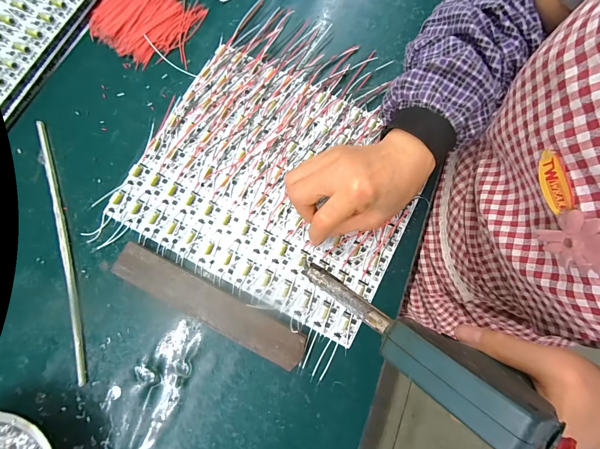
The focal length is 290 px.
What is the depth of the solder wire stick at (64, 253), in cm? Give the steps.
Opposite edges: (42, 122), (85, 385)
Physical span ≈ 27.2 cm
Span in pixels = √((85 − 42)² + (385 − 122)²) = 266 px
Distance = focal length × physical span ÷ span in pixels = 290 × 27.2 ÷ 266 = 29.7 cm
